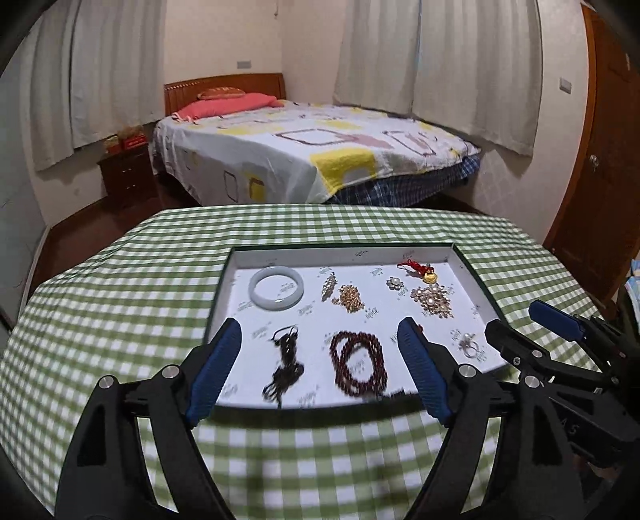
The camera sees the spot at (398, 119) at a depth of 153 centimetres.
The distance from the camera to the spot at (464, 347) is 24 centimetres.
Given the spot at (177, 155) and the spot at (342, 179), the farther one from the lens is the spot at (177, 155).
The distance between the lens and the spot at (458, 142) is 122 centimetres.
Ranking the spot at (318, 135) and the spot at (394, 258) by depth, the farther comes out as the spot at (318, 135).
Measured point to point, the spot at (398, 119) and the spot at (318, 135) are 115 centimetres apart.
